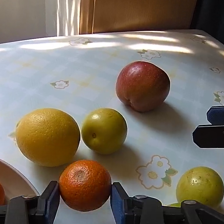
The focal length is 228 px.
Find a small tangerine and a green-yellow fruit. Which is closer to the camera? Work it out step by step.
Small tangerine: pixel (85, 185), depth: about 14.2 cm
Green-yellow fruit: pixel (104, 131), depth: about 21.6 cm
Depths: 14.2 < 21.6
Closer to the camera: small tangerine
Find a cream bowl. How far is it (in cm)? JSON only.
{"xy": [14, 179], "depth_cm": 19.0}
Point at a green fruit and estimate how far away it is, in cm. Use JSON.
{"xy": [200, 186], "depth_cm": 17.5}
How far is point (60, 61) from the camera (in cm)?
36.6
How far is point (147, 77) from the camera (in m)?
0.26
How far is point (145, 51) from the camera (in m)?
0.41
